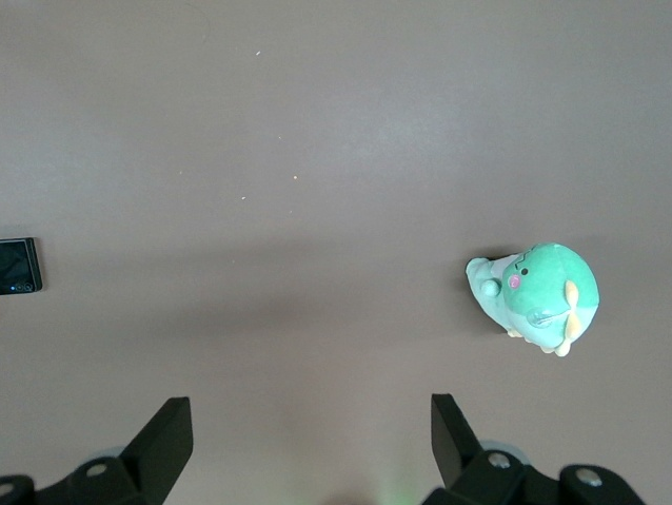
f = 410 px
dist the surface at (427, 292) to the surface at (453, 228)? 106 mm
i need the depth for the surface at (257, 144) 592 mm
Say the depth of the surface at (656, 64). 569 mm
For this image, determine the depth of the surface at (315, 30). 563 mm
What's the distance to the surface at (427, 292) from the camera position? 630 mm
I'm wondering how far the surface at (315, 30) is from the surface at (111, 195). 381 mm
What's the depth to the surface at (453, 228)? 612 mm
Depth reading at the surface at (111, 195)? 605 mm
